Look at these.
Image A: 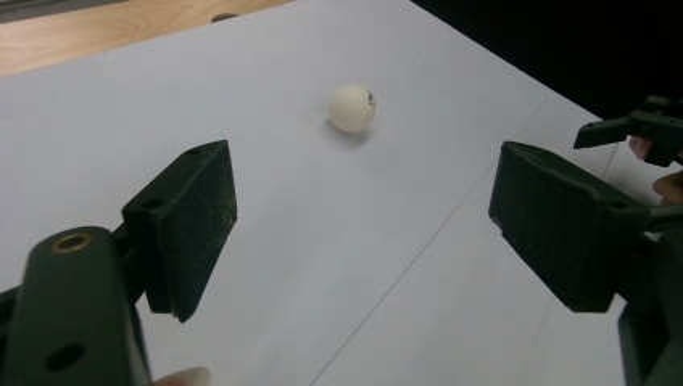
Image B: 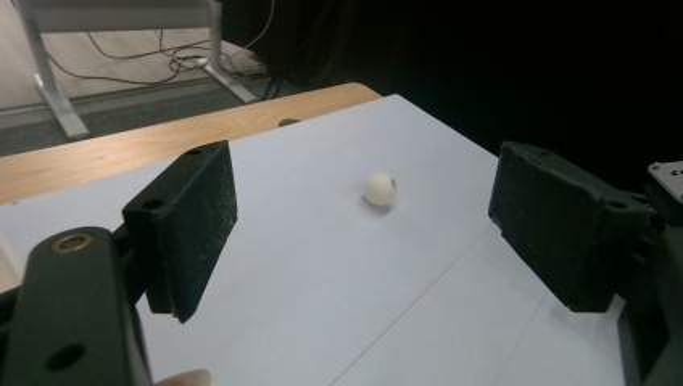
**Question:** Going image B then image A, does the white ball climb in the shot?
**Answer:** yes

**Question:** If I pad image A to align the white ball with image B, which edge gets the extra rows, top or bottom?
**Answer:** top

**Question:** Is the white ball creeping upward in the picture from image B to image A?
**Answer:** yes

